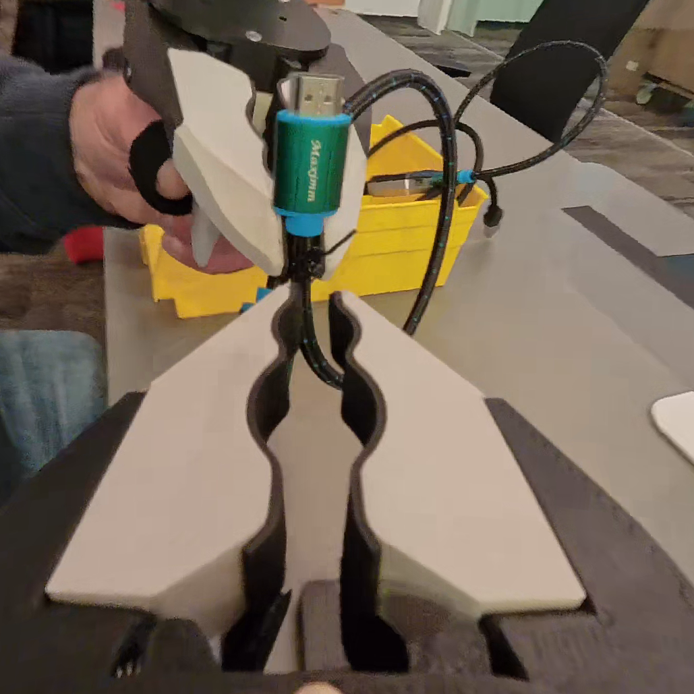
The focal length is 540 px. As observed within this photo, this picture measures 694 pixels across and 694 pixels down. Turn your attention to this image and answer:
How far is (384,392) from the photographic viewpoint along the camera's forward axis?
0.097 m

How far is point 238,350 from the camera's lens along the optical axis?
0.105 m

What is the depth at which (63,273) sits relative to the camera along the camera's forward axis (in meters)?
1.627

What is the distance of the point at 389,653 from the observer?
0.920 feet

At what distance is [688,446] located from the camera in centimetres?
42.8

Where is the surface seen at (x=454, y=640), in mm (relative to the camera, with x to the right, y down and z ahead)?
(11, 32, 60)

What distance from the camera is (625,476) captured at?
1.317 ft

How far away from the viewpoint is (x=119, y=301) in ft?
1.544

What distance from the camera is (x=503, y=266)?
60.7 cm

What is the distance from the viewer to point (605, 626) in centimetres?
6.3
